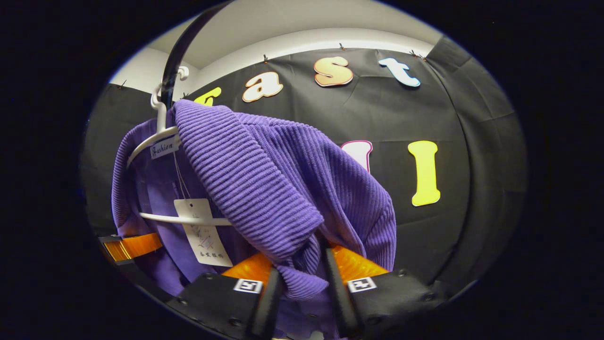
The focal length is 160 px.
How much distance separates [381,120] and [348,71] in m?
0.34

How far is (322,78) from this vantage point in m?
0.58

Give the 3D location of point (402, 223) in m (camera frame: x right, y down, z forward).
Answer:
(0.375, 0.213, 0.453)

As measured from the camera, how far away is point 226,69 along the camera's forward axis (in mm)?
894

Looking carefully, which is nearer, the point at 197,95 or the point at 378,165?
the point at 378,165

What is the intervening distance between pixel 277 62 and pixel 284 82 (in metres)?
0.25

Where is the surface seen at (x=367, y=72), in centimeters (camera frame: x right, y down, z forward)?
(31.3, -55.9, 53.2)

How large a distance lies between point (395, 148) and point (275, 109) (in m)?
0.52

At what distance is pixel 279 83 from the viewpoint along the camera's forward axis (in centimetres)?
62.5

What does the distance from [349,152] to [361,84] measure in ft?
1.27

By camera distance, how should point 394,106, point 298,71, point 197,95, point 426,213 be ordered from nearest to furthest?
point 426,213 < point 394,106 < point 298,71 < point 197,95

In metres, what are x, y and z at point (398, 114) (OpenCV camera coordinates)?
(0.395, -0.274, 0.490)

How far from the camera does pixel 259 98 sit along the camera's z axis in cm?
63.4

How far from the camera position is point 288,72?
2.057 feet

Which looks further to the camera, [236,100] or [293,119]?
[236,100]

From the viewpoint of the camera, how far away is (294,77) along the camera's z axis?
61.2 cm

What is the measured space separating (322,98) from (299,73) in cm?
23.6

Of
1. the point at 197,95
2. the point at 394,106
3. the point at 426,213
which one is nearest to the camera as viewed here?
the point at 426,213

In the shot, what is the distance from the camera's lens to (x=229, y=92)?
0.69 meters

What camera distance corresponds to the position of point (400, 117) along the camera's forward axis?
0.49m

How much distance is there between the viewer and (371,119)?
514mm

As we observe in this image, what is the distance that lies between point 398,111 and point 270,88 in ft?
2.00

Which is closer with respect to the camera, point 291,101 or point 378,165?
point 378,165
